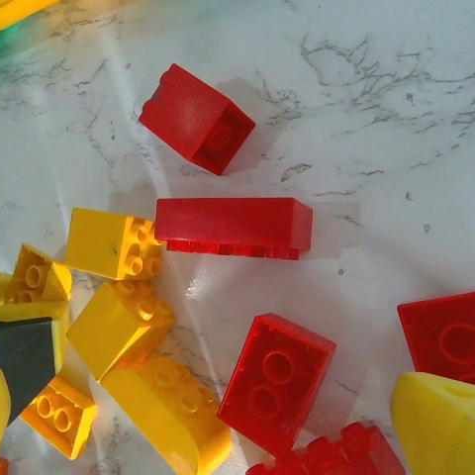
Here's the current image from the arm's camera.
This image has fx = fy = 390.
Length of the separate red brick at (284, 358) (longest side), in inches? 1.9 inches
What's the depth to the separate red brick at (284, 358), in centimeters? 15.7 centimeters
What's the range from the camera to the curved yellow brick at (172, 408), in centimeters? 16.9 centimeters
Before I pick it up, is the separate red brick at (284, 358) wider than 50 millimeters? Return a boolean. false
